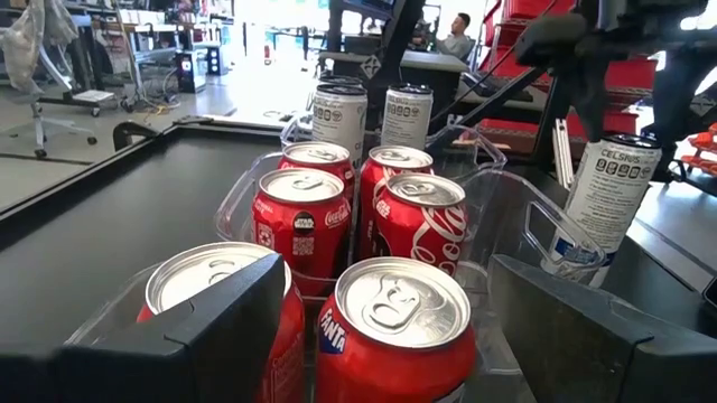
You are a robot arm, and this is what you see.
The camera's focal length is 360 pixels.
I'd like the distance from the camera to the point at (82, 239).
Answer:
approx. 37.2 centimetres
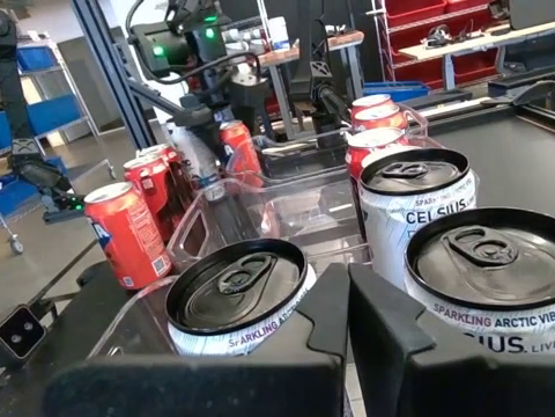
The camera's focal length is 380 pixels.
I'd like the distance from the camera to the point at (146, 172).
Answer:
approx. 54.5 centimetres
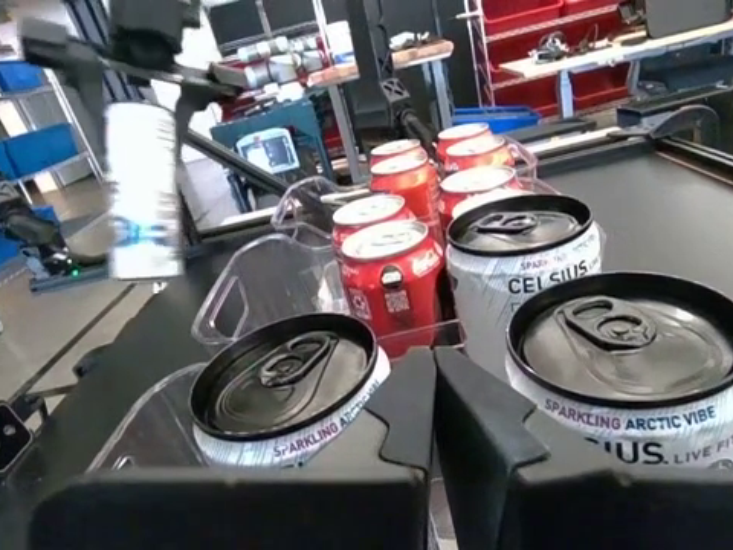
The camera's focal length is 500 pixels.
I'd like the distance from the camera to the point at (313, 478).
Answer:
approx. 3.4 centimetres
